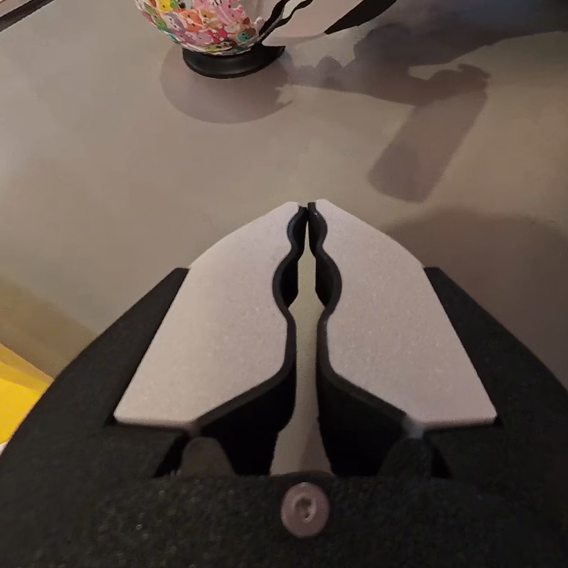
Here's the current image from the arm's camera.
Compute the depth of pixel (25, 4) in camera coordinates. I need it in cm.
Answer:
39.6 centimetres.
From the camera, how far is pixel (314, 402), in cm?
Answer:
20.9 centimetres.
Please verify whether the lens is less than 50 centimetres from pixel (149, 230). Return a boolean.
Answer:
True
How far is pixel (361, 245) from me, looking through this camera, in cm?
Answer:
10.1 centimetres.
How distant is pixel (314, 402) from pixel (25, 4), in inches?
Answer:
19.2 inches.
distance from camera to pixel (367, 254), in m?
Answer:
0.098 metres.
